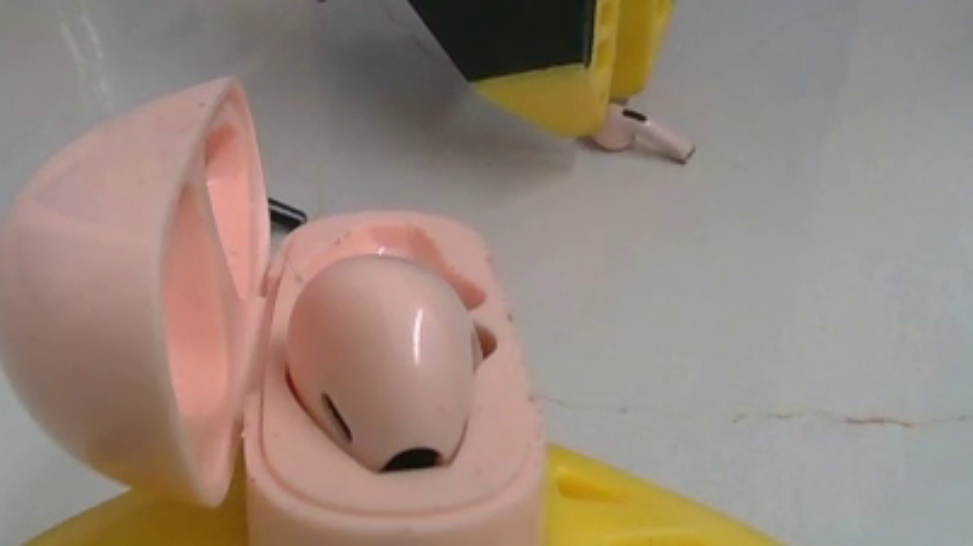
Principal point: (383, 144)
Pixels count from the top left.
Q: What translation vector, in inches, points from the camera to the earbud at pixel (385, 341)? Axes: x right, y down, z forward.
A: 0.0, 0.5, 2.4
